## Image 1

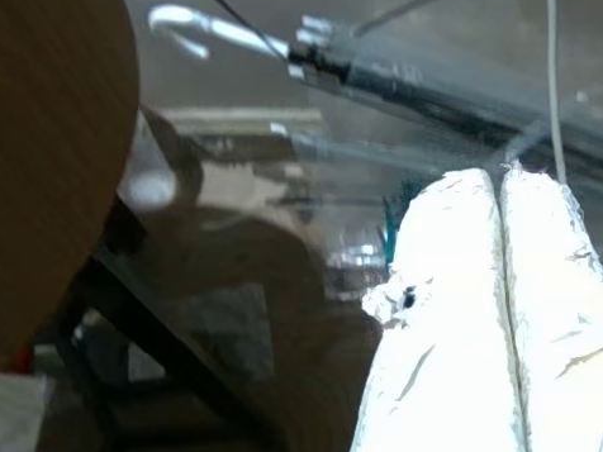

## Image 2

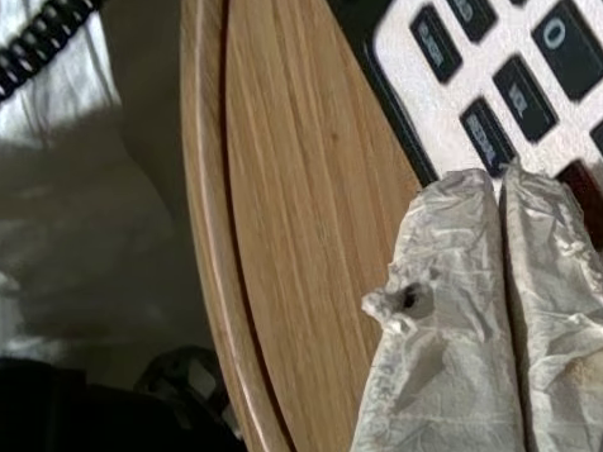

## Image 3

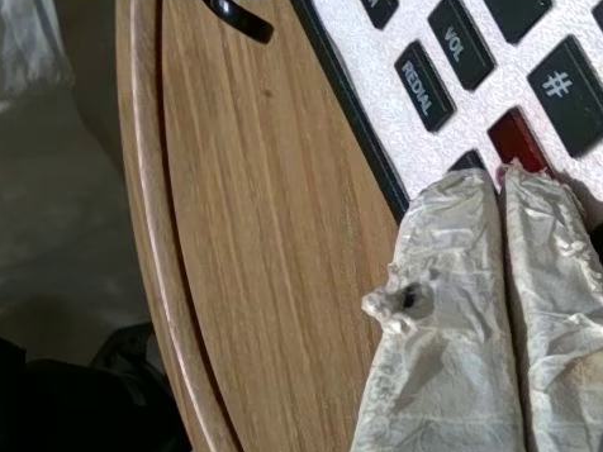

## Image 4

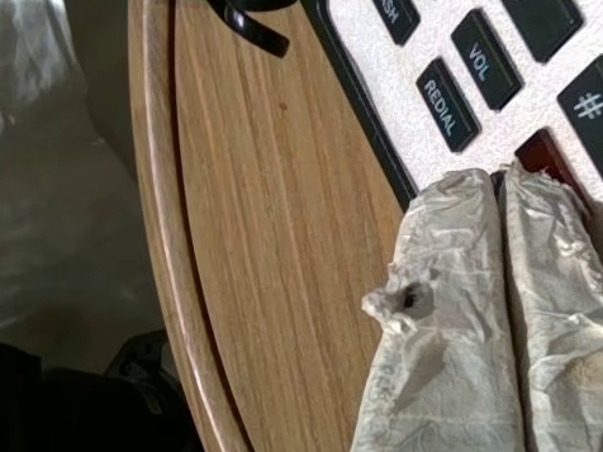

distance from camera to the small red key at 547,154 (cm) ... 11.5
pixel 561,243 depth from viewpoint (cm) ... 10.0
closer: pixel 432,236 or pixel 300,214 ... pixel 432,236
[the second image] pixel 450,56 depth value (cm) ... 15.2
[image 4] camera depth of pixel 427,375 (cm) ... 8.5
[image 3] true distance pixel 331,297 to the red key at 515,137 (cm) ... 10.8
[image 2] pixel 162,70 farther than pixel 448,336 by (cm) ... 39.2
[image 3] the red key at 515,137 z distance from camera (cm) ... 12.2
